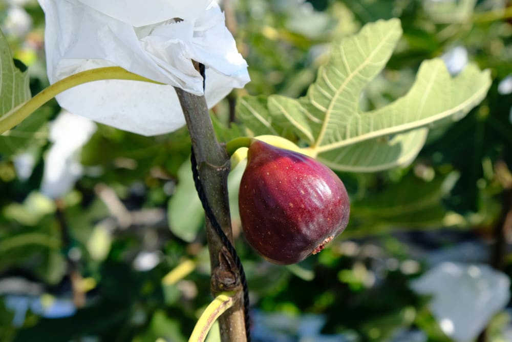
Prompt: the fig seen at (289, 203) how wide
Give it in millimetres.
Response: 54

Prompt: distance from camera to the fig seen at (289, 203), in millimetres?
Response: 341

